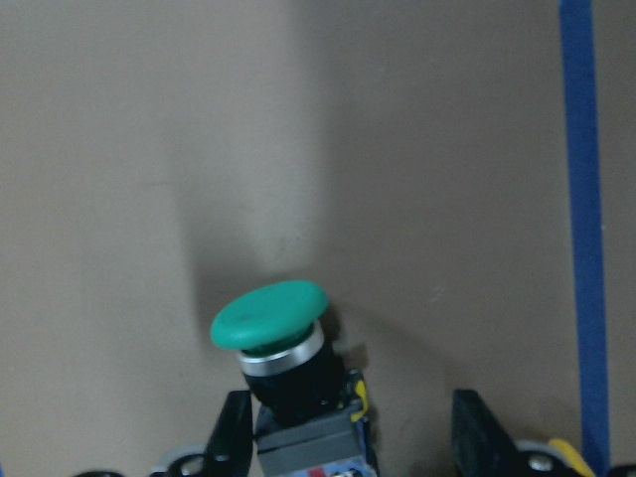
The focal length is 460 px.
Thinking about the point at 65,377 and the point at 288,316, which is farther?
the point at 65,377

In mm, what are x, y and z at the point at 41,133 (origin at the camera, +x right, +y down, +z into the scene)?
(-98, -37, 160)

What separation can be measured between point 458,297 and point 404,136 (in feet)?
0.196

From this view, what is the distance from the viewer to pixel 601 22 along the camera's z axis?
0.144 metres

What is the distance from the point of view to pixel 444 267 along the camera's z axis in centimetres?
16.2

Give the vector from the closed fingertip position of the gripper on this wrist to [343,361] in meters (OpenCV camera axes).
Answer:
(-0.004, -0.013, 0.010)

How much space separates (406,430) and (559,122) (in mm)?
123

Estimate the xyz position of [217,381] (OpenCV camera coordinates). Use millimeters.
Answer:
(-40, 55, 175)

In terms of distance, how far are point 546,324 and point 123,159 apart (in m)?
0.160

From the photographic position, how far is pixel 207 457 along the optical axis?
0.111 metres

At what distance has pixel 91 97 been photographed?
0.157 meters

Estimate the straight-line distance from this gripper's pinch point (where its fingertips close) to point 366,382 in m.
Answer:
0.013

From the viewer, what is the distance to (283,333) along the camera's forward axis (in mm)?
137

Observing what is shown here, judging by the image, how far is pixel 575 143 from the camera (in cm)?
15.2

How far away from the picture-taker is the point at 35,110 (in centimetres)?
15.9

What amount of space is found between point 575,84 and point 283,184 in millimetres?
101

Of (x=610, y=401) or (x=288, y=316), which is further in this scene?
(x=610, y=401)

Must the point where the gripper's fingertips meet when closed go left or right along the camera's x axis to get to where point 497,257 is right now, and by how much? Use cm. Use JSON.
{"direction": "right", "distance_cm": 4.9}

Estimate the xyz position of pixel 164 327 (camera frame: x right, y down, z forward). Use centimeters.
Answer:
(-5.9, 3.4, 17.2)

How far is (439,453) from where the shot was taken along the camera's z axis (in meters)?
0.176

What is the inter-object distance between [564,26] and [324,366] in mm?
132

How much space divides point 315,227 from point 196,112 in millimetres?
56

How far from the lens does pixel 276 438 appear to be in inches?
5.78

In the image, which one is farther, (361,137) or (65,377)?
(65,377)

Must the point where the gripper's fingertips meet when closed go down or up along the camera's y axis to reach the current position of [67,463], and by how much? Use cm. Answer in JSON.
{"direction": "down", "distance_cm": 3.3}
